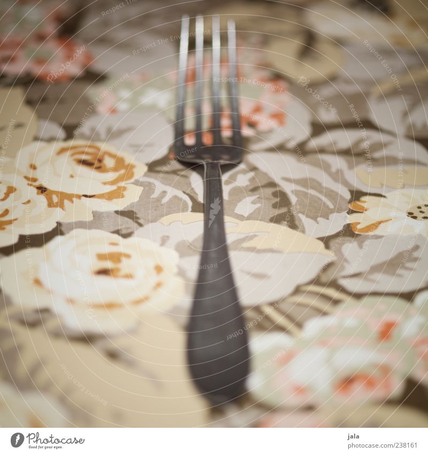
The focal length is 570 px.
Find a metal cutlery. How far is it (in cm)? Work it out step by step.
Pixel: (214, 267)
Endpoints: (200, 16), (219, 404)
Apparent size = √((219 - 200)² + (404 - 16)²) = 388 px
Real size ≈ 13.4 cm
Distance = focal length × real size / apparent size = 570 × 13.4 / 388 = 19.7 cm
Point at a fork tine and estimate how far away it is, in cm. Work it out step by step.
Pixel: (182, 81)
Endpoints: (177, 148), (185, 15)
Apparent size = √((185 - 177)² + (148 - 15)²) = 133 px
Real size ≈ 5.5 cm
Distance = focal length × real size / apparent size = 570 × 5.5 / 133 = 23.6 cm
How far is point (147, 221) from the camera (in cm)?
20.9
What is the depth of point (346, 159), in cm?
22.1
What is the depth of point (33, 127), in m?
0.227
